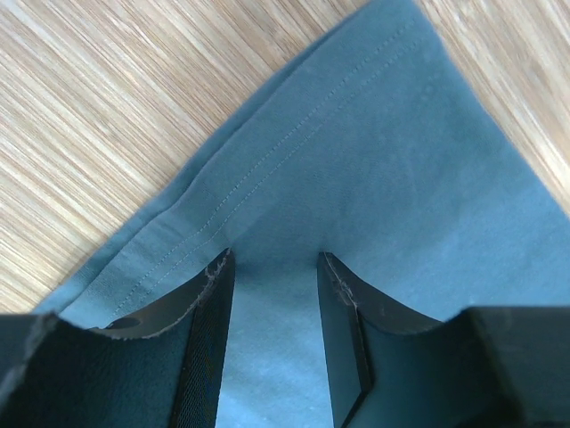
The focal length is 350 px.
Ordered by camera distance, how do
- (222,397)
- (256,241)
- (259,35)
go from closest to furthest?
1. (259,35)
2. (256,241)
3. (222,397)

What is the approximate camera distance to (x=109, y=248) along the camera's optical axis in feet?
0.488

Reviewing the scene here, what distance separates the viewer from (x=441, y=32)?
125 millimetres

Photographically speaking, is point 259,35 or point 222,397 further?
point 222,397

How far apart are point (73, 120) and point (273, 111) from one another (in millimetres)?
77

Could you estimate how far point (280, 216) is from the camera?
144 mm

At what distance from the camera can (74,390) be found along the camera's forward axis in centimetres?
3.8

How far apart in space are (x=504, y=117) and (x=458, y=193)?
1.33 inches

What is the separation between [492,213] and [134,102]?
0.499 feet

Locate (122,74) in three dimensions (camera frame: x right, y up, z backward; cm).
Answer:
(-6.0, 5.2, -12.7)

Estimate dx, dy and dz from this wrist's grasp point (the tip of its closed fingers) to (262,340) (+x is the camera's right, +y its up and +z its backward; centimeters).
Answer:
(-0.8, -4.1, -1.7)

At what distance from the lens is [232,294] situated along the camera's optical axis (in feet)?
0.452

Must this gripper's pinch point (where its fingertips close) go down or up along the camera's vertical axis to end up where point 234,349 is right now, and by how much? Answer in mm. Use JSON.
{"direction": "down", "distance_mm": 46}

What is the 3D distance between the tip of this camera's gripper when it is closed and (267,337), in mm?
43

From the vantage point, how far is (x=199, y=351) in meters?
0.081

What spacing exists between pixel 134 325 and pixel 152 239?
0.080m

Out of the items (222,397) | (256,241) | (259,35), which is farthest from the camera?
(222,397)

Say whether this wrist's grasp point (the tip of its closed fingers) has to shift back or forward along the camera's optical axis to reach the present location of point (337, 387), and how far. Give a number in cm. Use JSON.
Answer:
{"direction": "back", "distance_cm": 4.6}

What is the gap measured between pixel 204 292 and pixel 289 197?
59 mm

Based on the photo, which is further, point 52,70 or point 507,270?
point 507,270

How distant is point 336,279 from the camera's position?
0.360 ft

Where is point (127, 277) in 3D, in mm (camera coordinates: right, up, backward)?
(-69, -27, -151)

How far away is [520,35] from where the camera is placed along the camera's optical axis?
0.126 meters

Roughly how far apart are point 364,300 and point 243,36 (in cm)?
9.9

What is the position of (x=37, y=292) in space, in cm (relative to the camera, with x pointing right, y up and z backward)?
(-11.3, -3.5, -15.7)

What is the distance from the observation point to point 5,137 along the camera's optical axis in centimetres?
13.4
